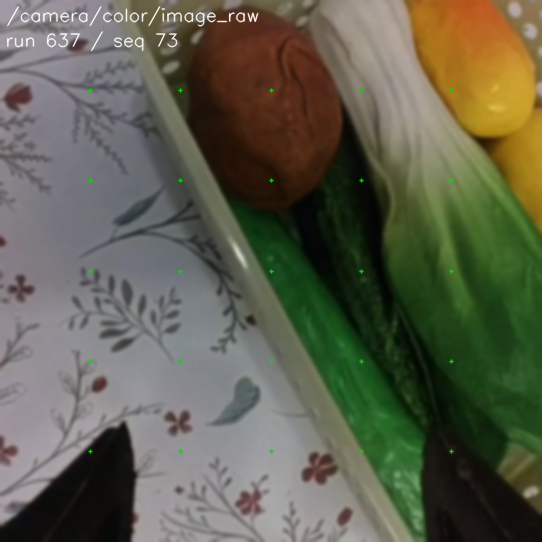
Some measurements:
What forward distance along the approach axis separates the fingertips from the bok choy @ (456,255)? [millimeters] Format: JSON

{"value_mm": 89}

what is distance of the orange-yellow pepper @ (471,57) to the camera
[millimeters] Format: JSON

{"value_mm": 204}

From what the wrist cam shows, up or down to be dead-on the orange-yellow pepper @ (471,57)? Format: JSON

{"value": "up"}

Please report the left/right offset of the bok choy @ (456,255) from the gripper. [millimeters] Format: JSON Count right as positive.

{"right_mm": 66}

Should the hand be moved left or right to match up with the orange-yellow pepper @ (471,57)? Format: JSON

{"value": "right"}

